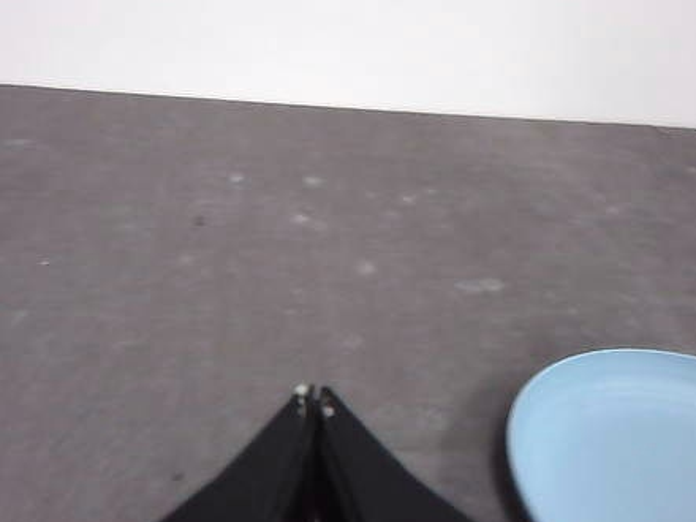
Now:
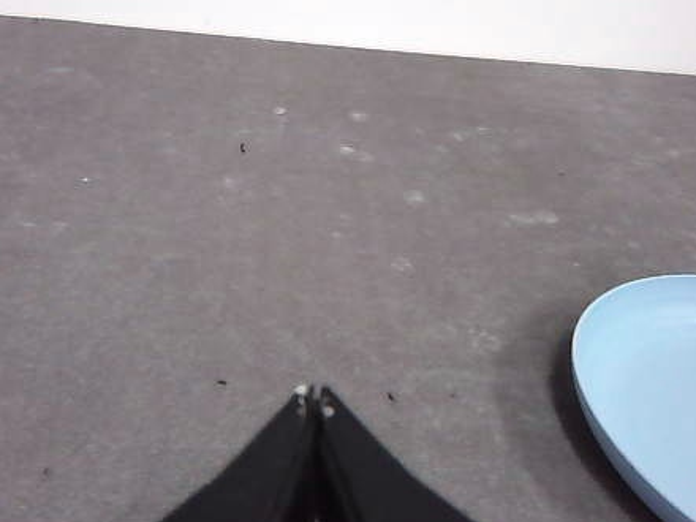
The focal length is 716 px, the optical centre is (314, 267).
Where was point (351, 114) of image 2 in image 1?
[306, 179]
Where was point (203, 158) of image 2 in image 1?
[161, 234]
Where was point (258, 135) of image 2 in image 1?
[215, 206]
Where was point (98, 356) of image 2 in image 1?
[58, 456]
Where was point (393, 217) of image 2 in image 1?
[345, 290]
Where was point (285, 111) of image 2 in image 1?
[241, 178]
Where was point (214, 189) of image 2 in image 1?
[172, 267]
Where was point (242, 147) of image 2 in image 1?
[200, 220]
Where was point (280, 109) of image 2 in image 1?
[237, 177]
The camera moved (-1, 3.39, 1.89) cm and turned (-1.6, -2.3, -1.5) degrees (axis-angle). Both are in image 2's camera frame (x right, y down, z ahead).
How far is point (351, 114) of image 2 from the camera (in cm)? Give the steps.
Same point in image 1: (306, 179)
Lens distortion: small
Corrected for the turn = (306, 179) rotated by (1.6, 2.3, 1.5) degrees = (337, 159)
Parallax in y = 159 - 114 = 45 px
Pixels from centre = 159 - 267 = -108 px
Depth = (focal length * move down - pixels from centre * move ahead) / parallax = (716 * 3.39 - (-108) * 1.89) / 45 = (2427.24 - (-204.12)) / 45 = 2631.36 / 45 = 58.5 cm
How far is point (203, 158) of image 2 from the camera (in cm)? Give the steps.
Same point in image 1: (161, 234)
Lens distortion: small
Corrected for the turn = (161, 234) rotated by (1.6, 2.3, 1.5) degrees = (192, 211)
Parallax in y = 211 - 158 = 53 px
Pixels from centre = 211 - 267 = -56 px
Depth = (focal length * move down - pixels from centre * move ahead) / parallax = (716 * 3.39 - (-56) * 1.89) / 53 = (2427.24 - (-105.84)) / 53 = 2533.08 / 53 = 47.8 cm
